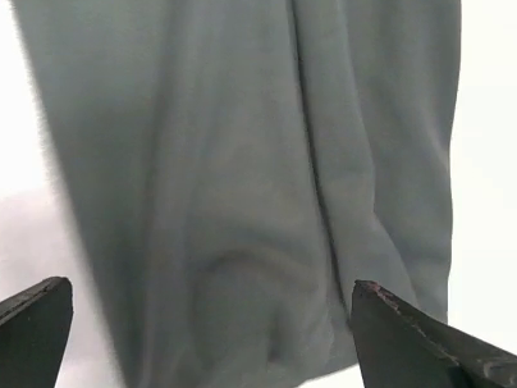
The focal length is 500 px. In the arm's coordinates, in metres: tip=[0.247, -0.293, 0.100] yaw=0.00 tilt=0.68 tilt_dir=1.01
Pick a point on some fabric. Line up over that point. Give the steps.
Fabric: at (246, 78)
Going straight down, the gripper lands at: (139, 213)
Error right in the picture ≈ 0.051 m
Error up in the picture ≈ 0.058 m
Picture right, in the arm's axes = (cos(yaw), sin(yaw)) = (cos(0.00), sin(0.00)) = (1.000, 0.000)
Picture up, in the arm's axes = (-sin(yaw), cos(yaw)) = (0.000, 1.000)
Move = error right × picture right + error up × picture up = 0.051 × (1.000, 0.000) + 0.058 × (0.000, 1.000) = (0.051, 0.058) m
Goal = tip + move = (0.247, -0.293) + (0.051, 0.058) = (0.298, -0.235) m
Length of the move = √(0.051² + 0.058²) = 0.077 m
Already lined up (within 0.02 m)? 0.077 ≥ 0.02, so no
